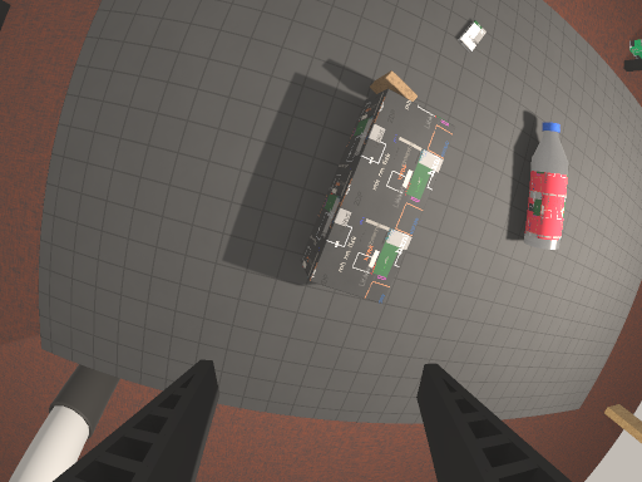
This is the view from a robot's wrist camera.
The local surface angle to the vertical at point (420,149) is 90 deg.
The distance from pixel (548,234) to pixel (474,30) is 0.321 metres.
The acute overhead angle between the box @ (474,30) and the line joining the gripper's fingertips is 53 deg.
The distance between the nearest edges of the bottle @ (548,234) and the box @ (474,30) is 0.157 metres.
